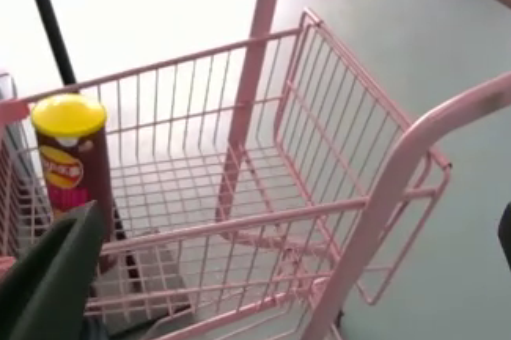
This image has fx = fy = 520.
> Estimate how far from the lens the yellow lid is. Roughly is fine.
496 millimetres
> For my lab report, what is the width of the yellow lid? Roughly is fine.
70 millimetres
